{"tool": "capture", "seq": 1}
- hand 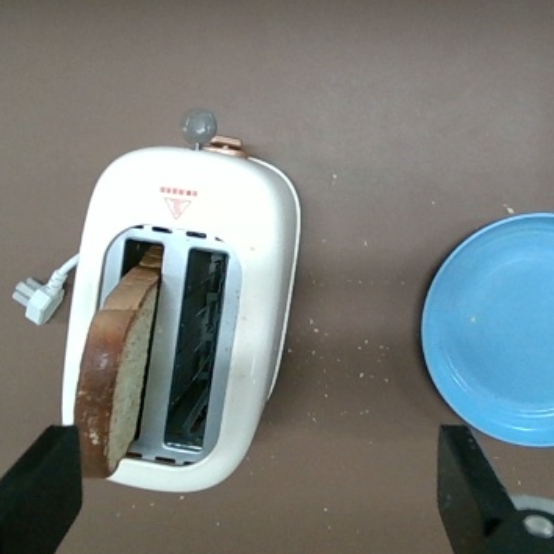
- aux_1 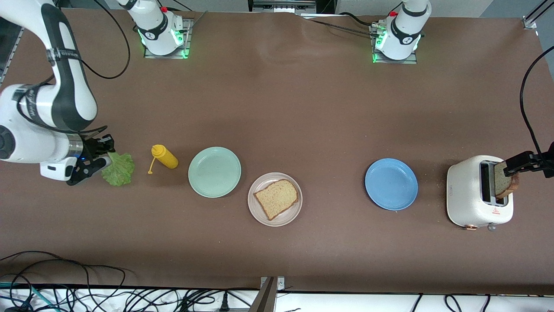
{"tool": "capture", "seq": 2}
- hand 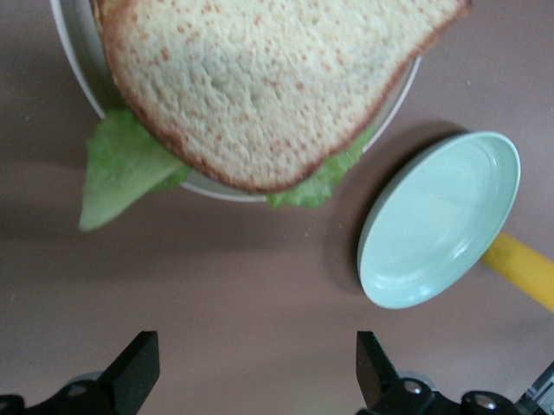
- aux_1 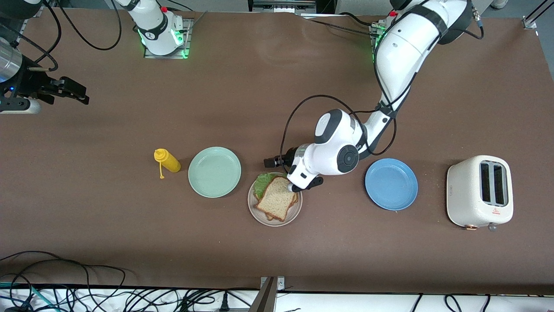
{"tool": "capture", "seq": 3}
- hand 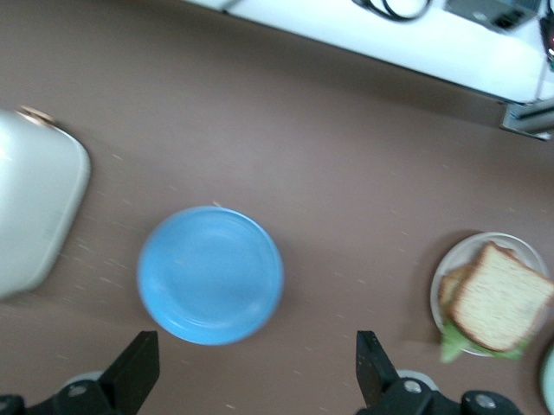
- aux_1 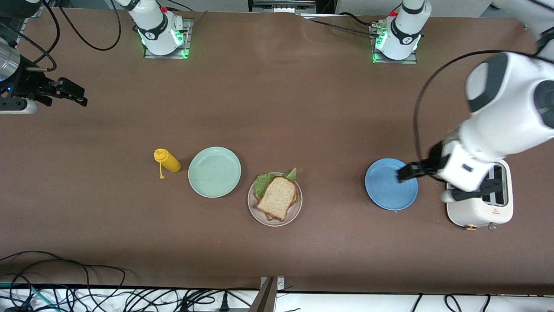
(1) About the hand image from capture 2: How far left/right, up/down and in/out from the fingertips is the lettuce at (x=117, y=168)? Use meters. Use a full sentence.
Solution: The displacement from the fingertips to the lettuce at (x=117, y=168) in the end-effector frame is 0.06 m to the left, 0.08 m up and 0.02 m back.
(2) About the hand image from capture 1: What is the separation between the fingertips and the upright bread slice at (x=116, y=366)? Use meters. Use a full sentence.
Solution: Measured from the fingertips, the upright bread slice at (x=116, y=366) is 0.17 m away.
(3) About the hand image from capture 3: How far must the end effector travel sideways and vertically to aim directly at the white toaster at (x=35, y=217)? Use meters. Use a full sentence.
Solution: The in-plane displacement between the gripper axis and the white toaster at (x=35, y=217) amounts to 0.27 m to the left and 0.04 m up.
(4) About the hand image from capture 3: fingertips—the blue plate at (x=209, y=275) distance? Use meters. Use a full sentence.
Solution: The blue plate at (x=209, y=275) lies roughly 0.34 m from the fingertips.
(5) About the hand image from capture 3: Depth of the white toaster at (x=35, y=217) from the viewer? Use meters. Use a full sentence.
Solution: The white toaster at (x=35, y=217) is at a depth of 0.38 m.
